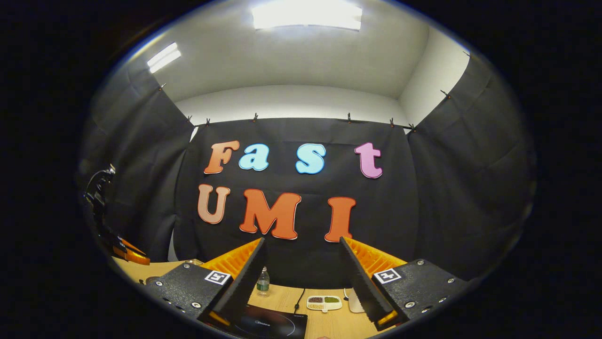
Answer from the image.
Give me the depth of pixel (332, 145).
A. 80 cm
B. 52 cm
C. 34 cm
D. 123 cm
=> A
Length of the straight line joining pixel (254, 150) and pixel (315, 286)?
A. 92 cm
B. 167 cm
=> A
What's the distance from my viewpoint to pixel (245, 143)?
A. 63 cm
B. 132 cm
C. 91 cm
D. 191 cm
=> C
How far does the camera sit from pixel (299, 101)?
A. 90 cm
B. 684 cm
C. 348 cm
D. 177 cm
=> D
Give me the range from the camera to pixel (254, 150).
A. 176 cm
B. 89 cm
=> B
What depth does the camera see pixel (315, 286) at?
A. 292 cm
B. 61 cm
C. 134 cm
=> B
How far does pixel (332, 145) sit from pixel (299, 101)?
A. 139 cm
B. 90 cm
=> A
Depth of pixel (335, 110) from the viewer?
A. 170 cm
B. 280 cm
=> A
